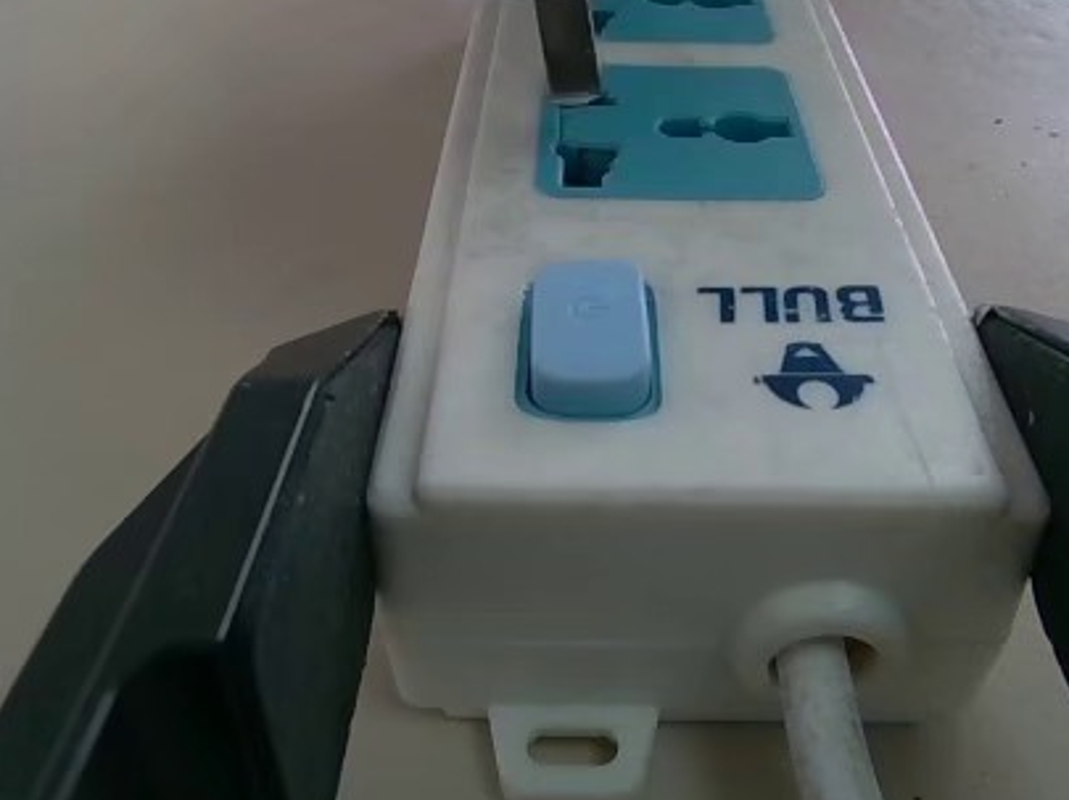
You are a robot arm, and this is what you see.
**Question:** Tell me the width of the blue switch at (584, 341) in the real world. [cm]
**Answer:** About 1.2 centimeters.

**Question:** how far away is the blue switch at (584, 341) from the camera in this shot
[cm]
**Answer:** About 9.3 centimeters.

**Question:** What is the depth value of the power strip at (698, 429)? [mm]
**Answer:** About 89 millimeters.

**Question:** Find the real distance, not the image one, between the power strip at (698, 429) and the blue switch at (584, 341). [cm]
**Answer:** About 1.3 centimeters.

